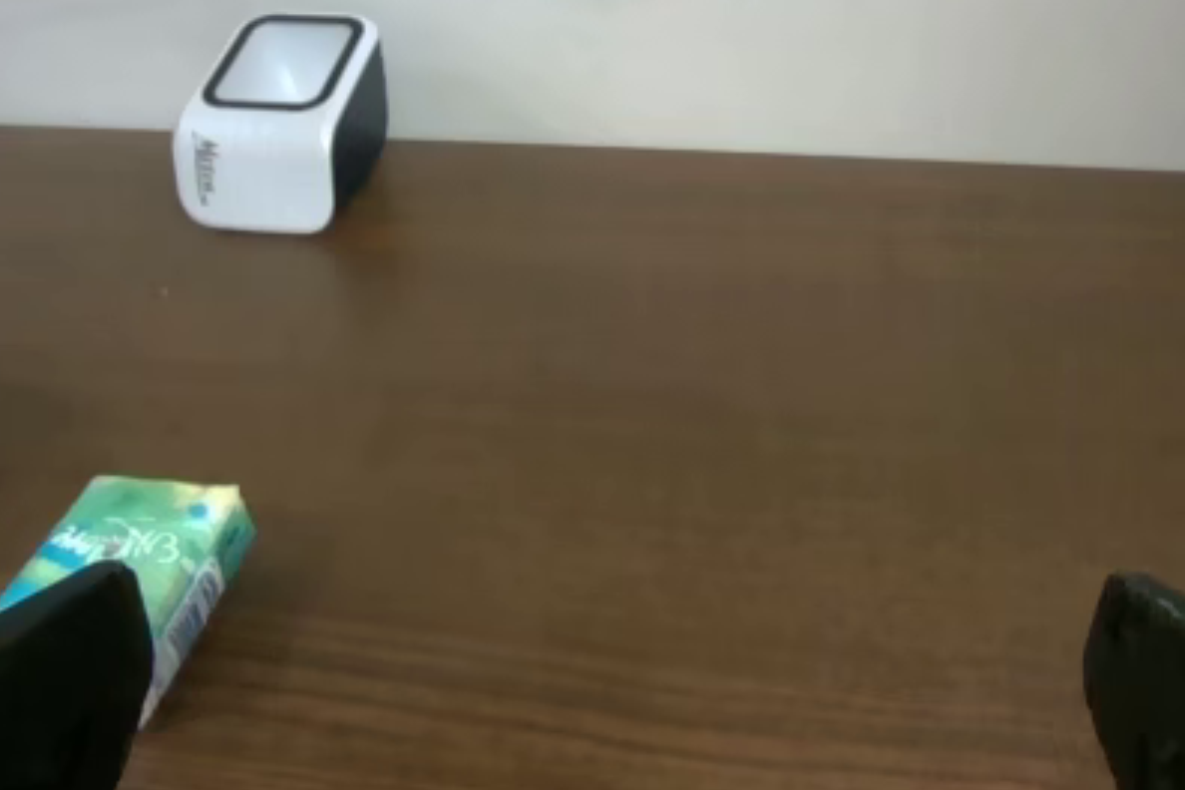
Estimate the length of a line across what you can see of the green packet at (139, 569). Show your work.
Real size ≈ 5.5 cm
Opposite edges: (66, 518), (208, 618)
Size in the image = √((208 − 66)² + (618 − 518)²) = 174 px
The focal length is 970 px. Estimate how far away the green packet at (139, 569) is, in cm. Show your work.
Distance = focal length × real size / size in the image = 970 × 5.5 / 174 = 30.7 cm
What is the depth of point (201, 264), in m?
0.504
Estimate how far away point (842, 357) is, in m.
0.427
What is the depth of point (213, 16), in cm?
62.5
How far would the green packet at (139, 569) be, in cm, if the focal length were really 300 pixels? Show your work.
Distance = focal length × real size / size in the image = 300 × 5.5 / 174 = 9.5 cm
